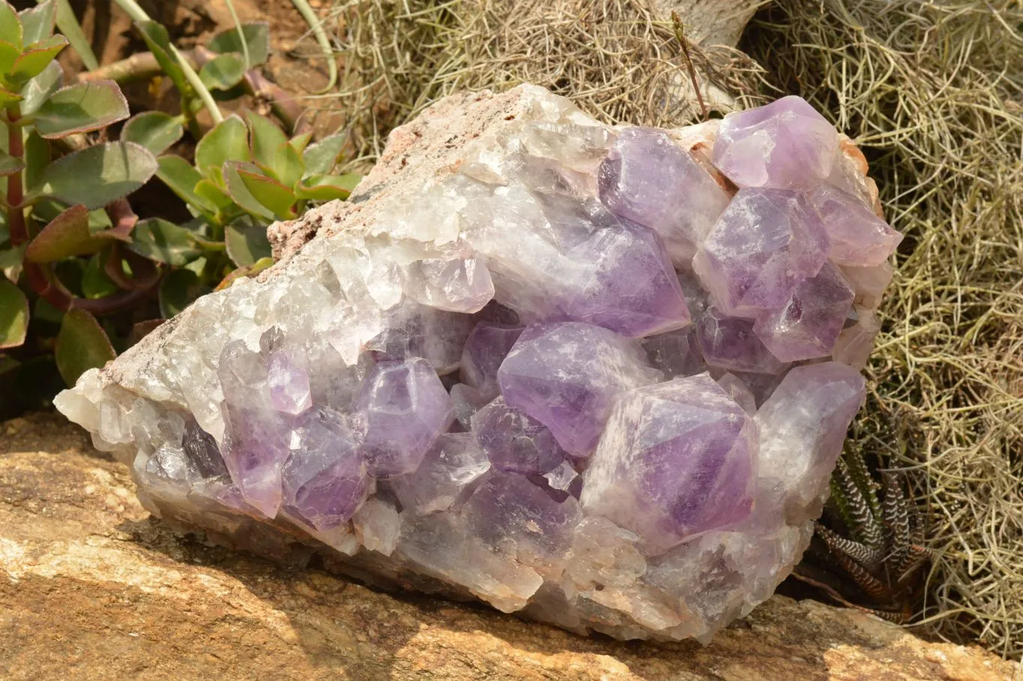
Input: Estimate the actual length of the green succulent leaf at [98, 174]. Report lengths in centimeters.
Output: 3.7 centimeters
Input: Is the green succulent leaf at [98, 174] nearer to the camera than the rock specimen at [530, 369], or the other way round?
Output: the rock specimen
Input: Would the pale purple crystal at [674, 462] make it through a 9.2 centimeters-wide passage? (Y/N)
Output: Y
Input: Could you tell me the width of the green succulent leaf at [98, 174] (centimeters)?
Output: 1.8 centimeters
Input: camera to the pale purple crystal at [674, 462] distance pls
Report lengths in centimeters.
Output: 39.9 centimeters
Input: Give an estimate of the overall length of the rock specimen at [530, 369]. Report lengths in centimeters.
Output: 20.2 centimeters
